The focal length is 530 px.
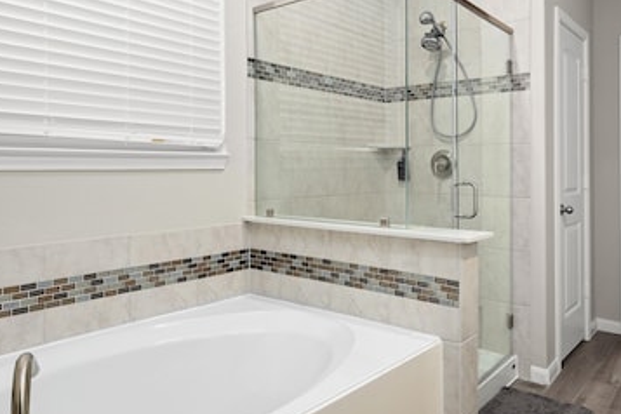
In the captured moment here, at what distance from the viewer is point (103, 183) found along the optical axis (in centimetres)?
204

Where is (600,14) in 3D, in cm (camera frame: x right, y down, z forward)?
(203, -134, 339)

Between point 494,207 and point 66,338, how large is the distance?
2.02 metres

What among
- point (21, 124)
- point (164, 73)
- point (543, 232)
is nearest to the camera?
point (21, 124)

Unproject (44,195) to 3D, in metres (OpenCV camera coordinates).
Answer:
(-0.87, -0.05, 1.89)

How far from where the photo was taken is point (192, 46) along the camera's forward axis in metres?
2.28

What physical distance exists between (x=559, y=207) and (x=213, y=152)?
1932 mm

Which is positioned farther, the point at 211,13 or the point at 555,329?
the point at 555,329

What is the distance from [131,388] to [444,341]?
108cm

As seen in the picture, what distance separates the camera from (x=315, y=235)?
2301mm

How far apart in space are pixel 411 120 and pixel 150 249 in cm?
118

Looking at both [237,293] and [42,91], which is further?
[237,293]

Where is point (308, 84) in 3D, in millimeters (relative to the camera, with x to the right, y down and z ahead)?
(0, -597, 2548)

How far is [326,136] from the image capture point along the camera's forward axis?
2.54 meters

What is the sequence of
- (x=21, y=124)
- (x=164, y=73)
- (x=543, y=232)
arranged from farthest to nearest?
1. (x=543, y=232)
2. (x=164, y=73)
3. (x=21, y=124)

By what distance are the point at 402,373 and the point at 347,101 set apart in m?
1.30

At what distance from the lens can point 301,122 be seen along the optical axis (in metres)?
2.54

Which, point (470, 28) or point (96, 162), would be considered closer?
point (96, 162)

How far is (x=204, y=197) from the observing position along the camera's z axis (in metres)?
2.37

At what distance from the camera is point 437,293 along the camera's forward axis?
6.19 feet

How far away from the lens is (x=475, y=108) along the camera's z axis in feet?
8.67

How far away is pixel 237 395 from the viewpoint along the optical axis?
2.03 meters

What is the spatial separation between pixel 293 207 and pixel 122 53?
3.13 feet
